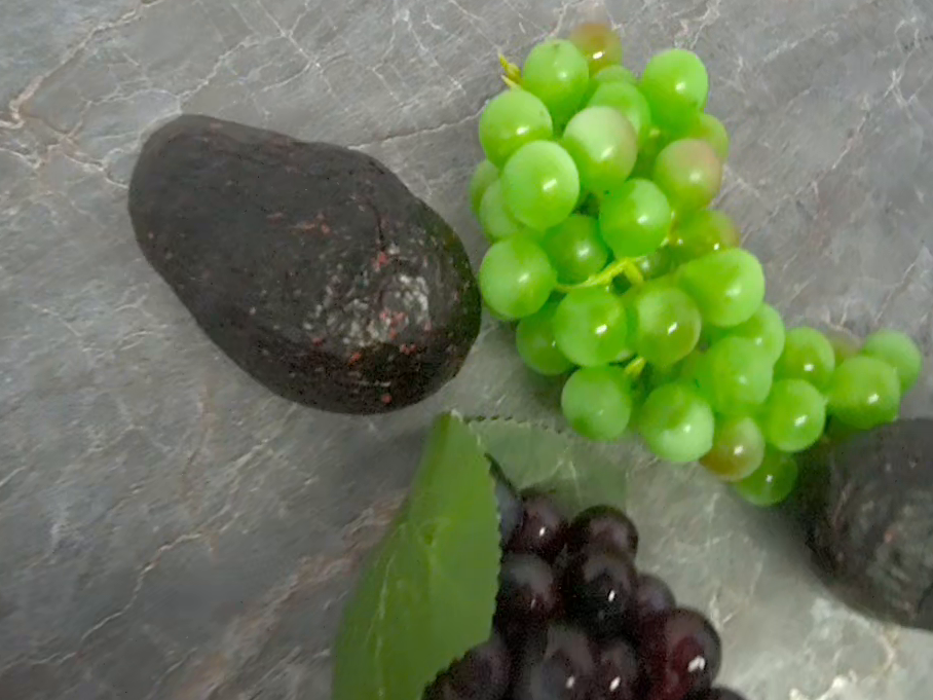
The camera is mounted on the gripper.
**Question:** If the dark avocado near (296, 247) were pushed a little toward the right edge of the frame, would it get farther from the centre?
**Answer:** No

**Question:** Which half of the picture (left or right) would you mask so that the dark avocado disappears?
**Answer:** Left

